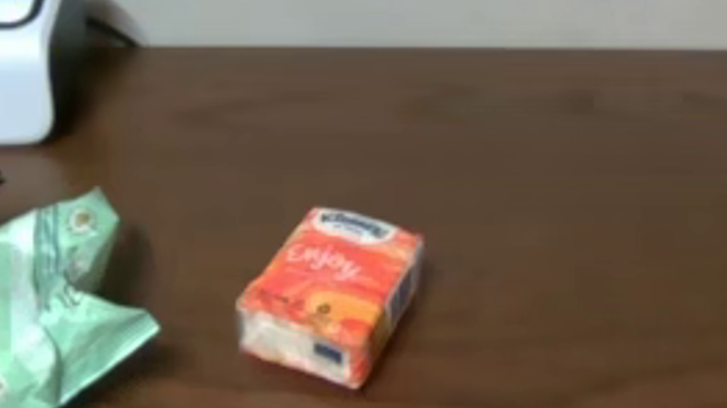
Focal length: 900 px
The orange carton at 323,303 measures 5.3 cm across.
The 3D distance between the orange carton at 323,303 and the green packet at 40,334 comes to 10.0 cm.
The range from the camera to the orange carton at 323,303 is 33.0 cm.
